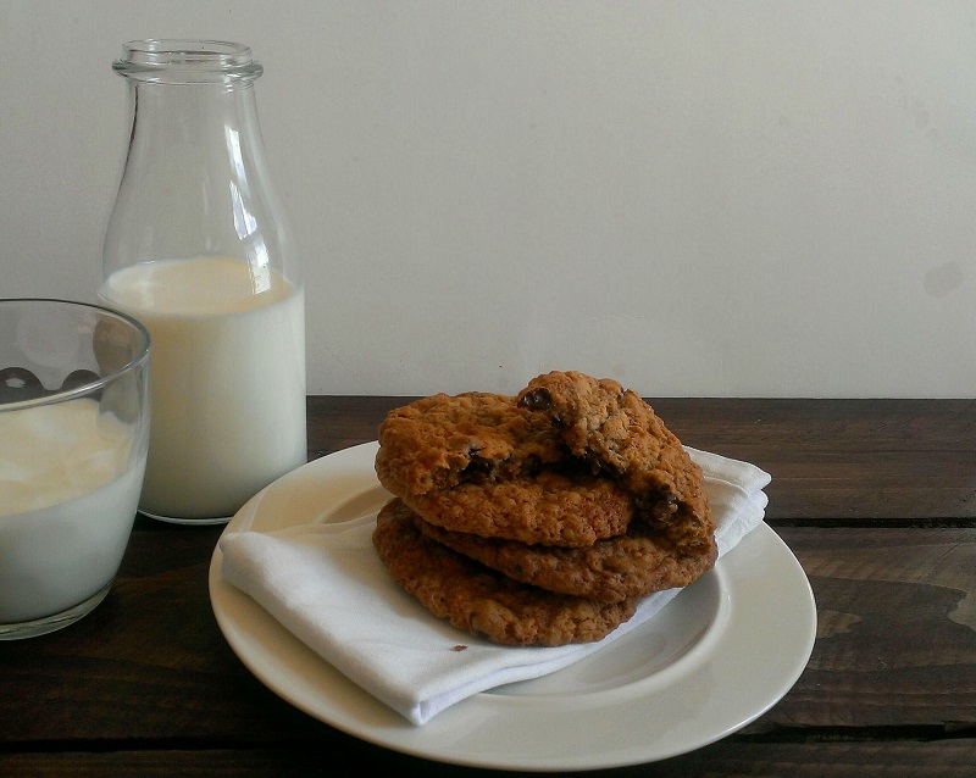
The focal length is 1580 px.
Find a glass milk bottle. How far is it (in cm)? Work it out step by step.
Position in the image: (209, 282)
Edges: (183, 40), (231, 516)
Span in the image = √((231 − 183)² + (516 − 40)²) = 478 px
Actual span ≈ 16.8 cm
Distance = focal length × actual span ÷ span in the image = 1580 × 16.8 ÷ 478 = 55.5 cm
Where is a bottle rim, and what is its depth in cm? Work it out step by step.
Position in the image: (187, 61)
Edges: (112, 62), (260, 64)
Span in the image = √((260 − 112)² + (64 − 62)²) = 148 px
Actual span ≈ 5.0 cm
Distance = focal length × actual span ÷ span in the image = 1580 × 5.0 ÷ 148 = 53.4 cm
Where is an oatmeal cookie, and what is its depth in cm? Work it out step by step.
Position in the image: (591, 563)
Edges: (422, 532), (710, 568)
Span in the image = √((710 − 422)² + (568 − 532)²) = 290 px
Actual span ≈ 8.8 cm
Distance = focal length × actual span ÷ span in the image = 1580 × 8.8 ÷ 290 = 47.9 cm
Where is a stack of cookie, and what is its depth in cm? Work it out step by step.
Position in the image: (539, 509)
Edges: (391, 501), (710, 518)
Span in the image = √((710 − 391)² + (518 − 501)²) = 319 px
Actual span ≈ 10.0 cm
Distance = focal length × actual span ÷ span in the image = 1580 × 10.0 ÷ 319 = 49.5 cm
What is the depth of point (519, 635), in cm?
47.2
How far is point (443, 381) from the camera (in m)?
0.735
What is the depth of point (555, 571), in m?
0.475
